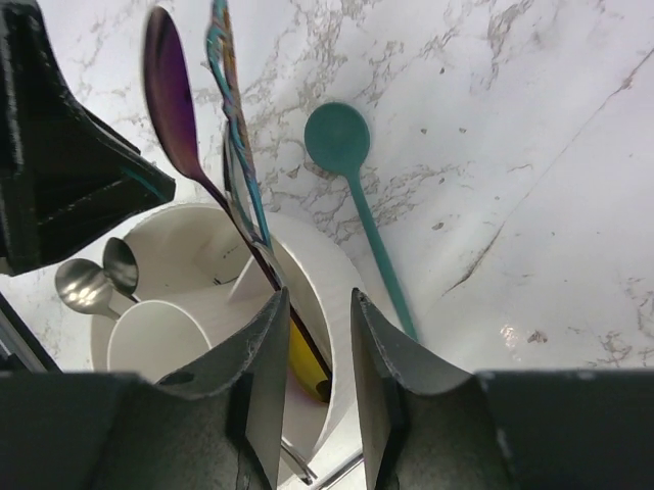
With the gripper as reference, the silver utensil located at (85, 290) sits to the left.
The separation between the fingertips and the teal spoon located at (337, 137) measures 5.5 inches.
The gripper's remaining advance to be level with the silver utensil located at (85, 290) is 1.3 inches.
